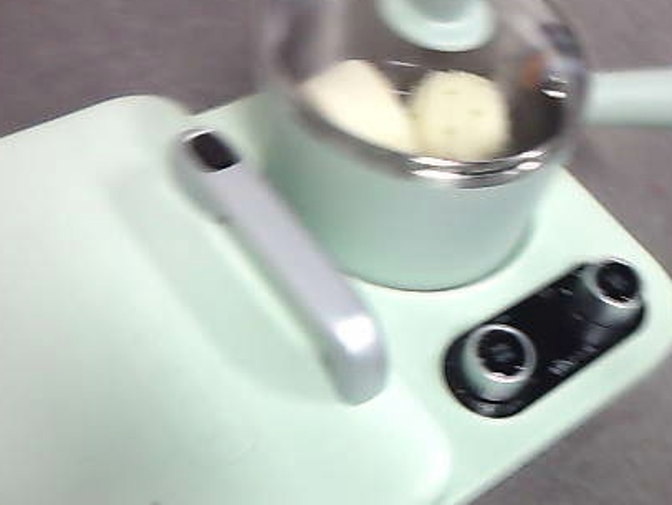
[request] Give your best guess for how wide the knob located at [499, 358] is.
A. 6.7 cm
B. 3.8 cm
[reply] B
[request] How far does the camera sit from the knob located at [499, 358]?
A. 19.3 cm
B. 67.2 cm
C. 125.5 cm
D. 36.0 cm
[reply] D
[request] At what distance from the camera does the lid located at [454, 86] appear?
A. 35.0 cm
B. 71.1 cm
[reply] A
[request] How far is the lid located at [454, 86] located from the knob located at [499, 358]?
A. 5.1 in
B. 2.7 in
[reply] A
